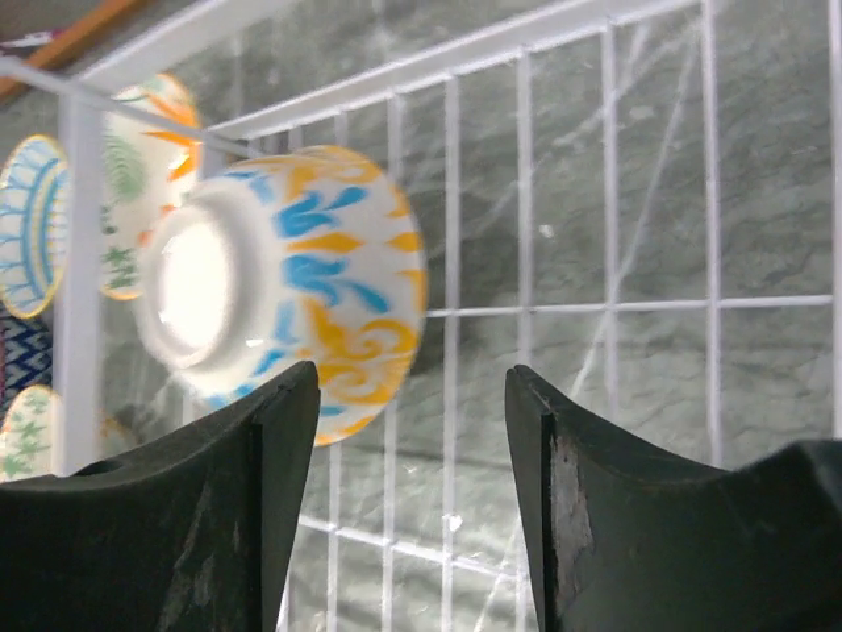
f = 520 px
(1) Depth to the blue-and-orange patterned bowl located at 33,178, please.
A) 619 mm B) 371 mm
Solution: B)
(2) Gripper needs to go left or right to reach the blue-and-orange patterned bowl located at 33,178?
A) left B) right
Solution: A)
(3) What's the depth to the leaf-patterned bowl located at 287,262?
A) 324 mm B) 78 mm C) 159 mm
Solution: C)
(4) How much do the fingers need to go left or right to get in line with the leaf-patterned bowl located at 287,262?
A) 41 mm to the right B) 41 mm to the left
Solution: B)
